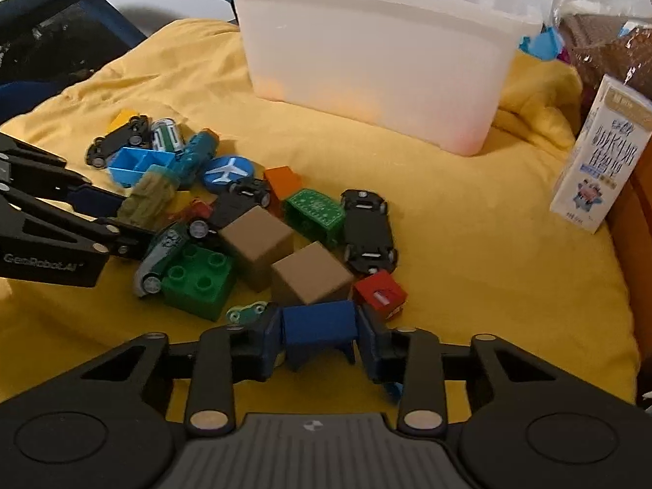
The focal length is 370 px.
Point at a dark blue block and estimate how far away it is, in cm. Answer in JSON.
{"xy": [320, 325], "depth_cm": 12.9}
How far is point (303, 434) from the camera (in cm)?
5.4
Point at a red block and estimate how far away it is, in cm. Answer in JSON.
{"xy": [379, 293], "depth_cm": 17.2}
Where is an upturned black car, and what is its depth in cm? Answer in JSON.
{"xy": [366, 230], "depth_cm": 20.7}
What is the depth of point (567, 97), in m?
0.276
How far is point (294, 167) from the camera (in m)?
0.262
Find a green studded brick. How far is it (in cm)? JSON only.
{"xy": [198, 276], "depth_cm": 17.3}
